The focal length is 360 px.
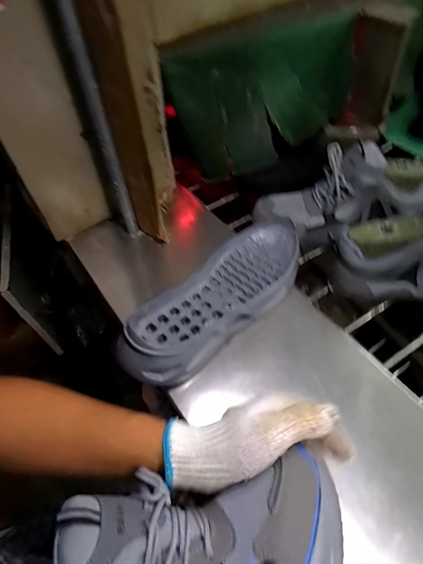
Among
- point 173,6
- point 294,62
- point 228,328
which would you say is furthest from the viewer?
point 294,62

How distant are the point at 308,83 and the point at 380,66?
133 millimetres

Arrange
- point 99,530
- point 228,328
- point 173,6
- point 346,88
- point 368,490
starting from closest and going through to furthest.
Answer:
point 99,530
point 368,490
point 228,328
point 173,6
point 346,88

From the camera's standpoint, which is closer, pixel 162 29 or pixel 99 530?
pixel 99 530

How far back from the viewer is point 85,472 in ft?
1.039

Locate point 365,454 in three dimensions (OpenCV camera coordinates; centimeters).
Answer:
(16.7, 18.8, 38.2)

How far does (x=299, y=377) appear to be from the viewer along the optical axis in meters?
0.453

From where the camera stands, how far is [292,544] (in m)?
0.244

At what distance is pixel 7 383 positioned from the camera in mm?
342

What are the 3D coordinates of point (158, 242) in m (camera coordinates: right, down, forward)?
(-0.087, -0.064, 0.602)

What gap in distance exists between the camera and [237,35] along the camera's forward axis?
0.589 metres

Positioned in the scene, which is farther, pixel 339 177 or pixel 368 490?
pixel 339 177

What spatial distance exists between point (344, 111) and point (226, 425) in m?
0.728

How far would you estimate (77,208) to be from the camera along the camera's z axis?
611mm

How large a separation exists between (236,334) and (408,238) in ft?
0.847

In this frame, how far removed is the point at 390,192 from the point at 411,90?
0.513 m

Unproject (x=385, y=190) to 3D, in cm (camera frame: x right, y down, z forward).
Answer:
(26.5, -13.6, 55.9)

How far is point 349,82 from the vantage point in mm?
744

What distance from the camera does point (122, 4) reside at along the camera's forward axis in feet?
1.514

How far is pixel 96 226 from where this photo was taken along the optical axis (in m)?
0.636

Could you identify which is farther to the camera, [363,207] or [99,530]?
[363,207]

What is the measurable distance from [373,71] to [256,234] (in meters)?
0.426

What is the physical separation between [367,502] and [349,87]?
73.9 cm
